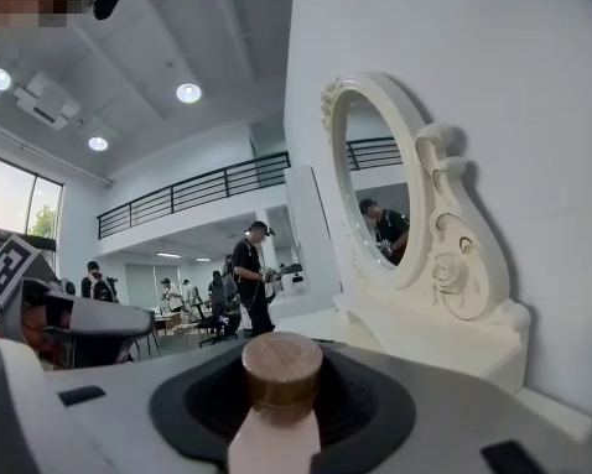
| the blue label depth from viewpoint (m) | blue label not found |
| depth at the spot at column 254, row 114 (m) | 4.41 |
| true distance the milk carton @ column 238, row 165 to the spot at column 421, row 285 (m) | no milk carton visible |
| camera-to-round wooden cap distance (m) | 0.07 |
